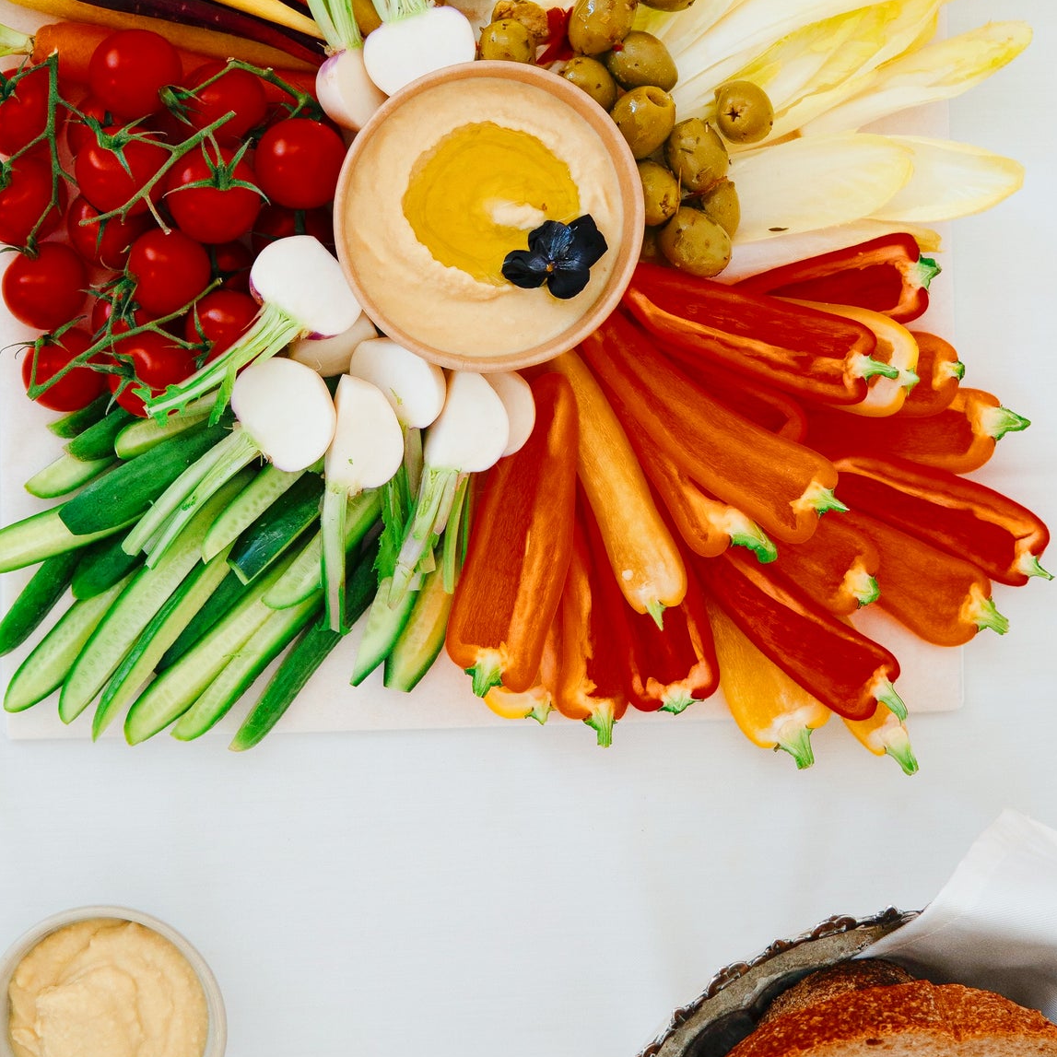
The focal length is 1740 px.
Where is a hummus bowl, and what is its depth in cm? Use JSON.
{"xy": [482, 209], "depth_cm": 63.2}
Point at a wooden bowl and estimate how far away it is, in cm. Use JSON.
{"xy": [624, 193], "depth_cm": 63.5}
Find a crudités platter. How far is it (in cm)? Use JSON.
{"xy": [485, 229], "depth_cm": 63.2}
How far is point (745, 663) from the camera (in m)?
0.70
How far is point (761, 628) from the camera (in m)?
0.68
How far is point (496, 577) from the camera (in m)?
0.67
